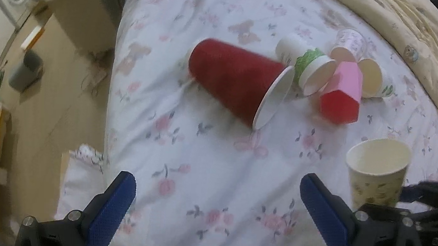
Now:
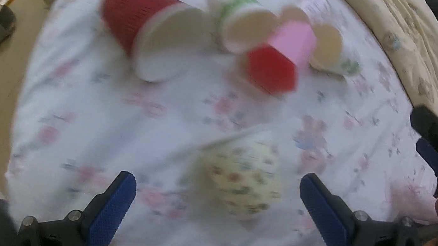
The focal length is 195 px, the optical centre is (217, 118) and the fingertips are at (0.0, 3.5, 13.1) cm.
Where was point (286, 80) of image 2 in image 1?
[351, 115]
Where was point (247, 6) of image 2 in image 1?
[319, 59]
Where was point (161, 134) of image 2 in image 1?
[270, 171]
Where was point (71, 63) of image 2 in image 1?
[169, 117]
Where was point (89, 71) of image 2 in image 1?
[190, 122]
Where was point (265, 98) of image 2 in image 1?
[334, 130]
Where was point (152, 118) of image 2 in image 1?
[260, 159]
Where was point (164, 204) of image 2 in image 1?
[281, 225]
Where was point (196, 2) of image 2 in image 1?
[264, 51]
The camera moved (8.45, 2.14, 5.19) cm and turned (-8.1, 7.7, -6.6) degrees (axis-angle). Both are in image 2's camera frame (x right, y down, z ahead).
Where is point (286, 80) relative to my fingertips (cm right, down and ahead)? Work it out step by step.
Same point in image 1: (351, 115)
Lens distortion: too large to triangulate
Depth ≈ 20.0 cm
Right of the camera ≈ 7.5 cm
Down from the camera ≈ -4.1 cm
From the fingertips = (right, down, depth) - fingertips = (7.5, -4.1, 20.0) - (0.0, 3.5, 13.1) = (7.5, -7.6, 6.9) cm
If I closed now, would that point be between the fingertips? no
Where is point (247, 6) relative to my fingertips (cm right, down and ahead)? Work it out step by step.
Same point in image 1: (319, 59)
Lens distortion: too large to triangulate
Depth ≈ 18.0 cm
Right of the camera ≈ 3.2 cm
Down from the camera ≈ -11.8 cm
From the fingertips = (right, down, depth) - fingertips = (3.2, -11.8, 18.0) - (0.0, 3.5, 13.1) = (3.2, -15.3, 4.9) cm
If I closed now, would that point be between the fingertips? no
